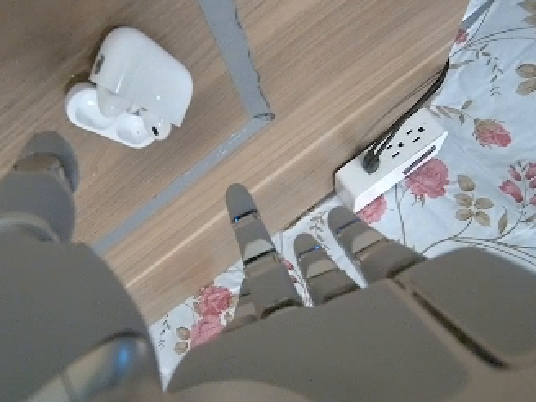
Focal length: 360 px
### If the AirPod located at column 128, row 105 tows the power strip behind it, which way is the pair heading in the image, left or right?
Left.

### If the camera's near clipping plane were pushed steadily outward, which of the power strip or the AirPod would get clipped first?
The AirPod.

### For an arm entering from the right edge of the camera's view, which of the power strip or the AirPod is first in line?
The power strip.

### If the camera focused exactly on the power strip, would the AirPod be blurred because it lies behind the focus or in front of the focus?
In front of the focus.

